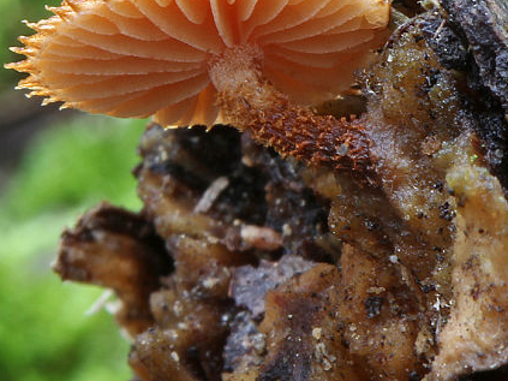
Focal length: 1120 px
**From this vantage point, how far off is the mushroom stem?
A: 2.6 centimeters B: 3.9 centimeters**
B

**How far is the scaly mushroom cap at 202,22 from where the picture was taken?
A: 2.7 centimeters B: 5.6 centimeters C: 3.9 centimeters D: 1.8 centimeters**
C

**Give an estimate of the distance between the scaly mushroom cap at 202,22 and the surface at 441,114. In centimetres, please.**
0.9 centimeters

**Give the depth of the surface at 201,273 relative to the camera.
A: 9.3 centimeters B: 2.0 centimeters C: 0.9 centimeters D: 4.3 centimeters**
D

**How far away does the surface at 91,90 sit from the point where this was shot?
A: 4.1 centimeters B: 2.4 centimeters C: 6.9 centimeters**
A

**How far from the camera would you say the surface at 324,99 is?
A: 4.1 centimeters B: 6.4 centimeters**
A

